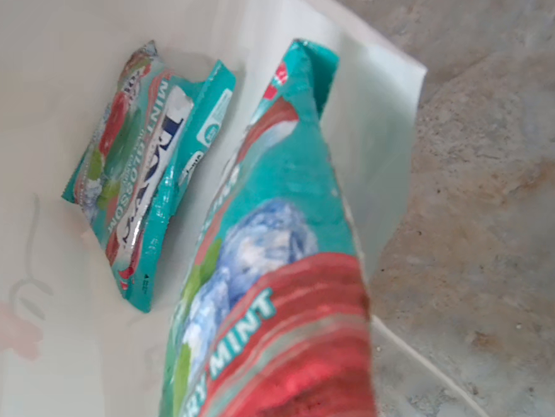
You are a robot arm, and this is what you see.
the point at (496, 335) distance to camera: 18.6cm.
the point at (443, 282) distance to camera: 20.1cm.
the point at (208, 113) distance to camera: 24.1cm.
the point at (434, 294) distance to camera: 20.1cm.
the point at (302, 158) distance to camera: 9.6cm.
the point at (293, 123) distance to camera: 10.8cm.
